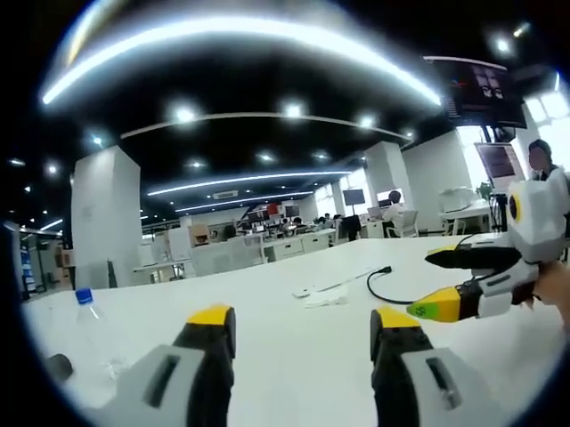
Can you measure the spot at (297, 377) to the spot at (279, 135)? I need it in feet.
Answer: around 13.1 feet
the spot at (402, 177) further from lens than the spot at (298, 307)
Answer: yes
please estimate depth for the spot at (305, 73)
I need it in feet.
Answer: around 6.5 feet
